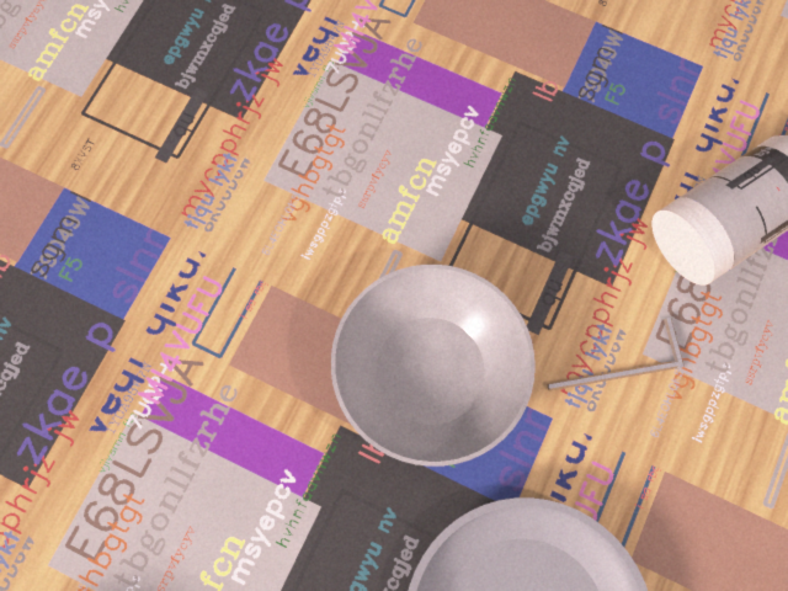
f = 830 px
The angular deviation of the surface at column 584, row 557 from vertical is 64 deg.
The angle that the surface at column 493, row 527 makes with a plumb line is 58 deg.
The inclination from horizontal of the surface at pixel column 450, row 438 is 44 deg.
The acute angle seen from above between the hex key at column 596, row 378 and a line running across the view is 10 deg.
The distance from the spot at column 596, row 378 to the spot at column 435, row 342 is 4 in.
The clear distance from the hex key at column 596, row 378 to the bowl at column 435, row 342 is 1 in.
